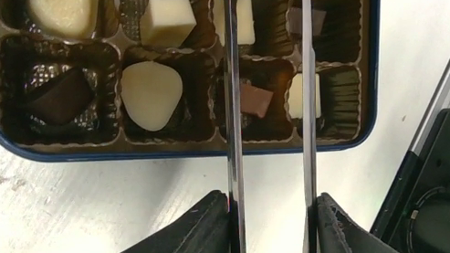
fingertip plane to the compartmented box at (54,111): 4cm.
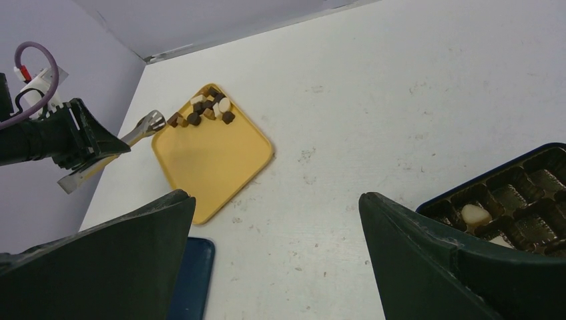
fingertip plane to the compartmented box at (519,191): 11cm.
